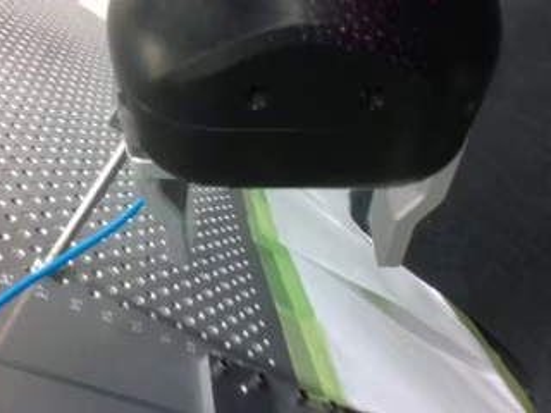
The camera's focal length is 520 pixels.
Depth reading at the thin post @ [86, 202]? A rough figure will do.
approximately 12 inches
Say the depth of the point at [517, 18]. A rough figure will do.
approximately 33 inches
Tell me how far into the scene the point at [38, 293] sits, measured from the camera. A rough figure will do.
approximately 11 inches
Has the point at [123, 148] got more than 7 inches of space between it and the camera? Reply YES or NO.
YES
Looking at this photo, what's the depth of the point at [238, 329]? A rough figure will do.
approximately 15 inches
